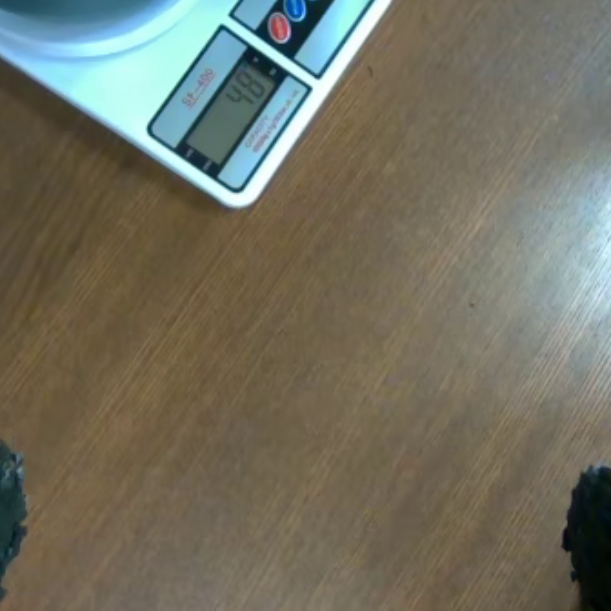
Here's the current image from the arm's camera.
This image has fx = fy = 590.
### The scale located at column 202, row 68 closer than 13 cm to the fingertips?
no

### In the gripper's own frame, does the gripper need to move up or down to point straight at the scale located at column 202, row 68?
up

